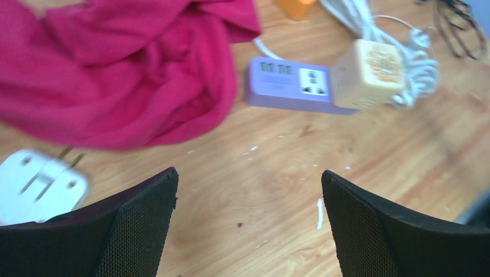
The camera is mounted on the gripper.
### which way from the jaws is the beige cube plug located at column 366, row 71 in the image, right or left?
right

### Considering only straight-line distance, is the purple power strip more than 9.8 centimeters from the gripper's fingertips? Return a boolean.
true

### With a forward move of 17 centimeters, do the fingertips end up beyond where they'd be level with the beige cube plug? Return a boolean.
true

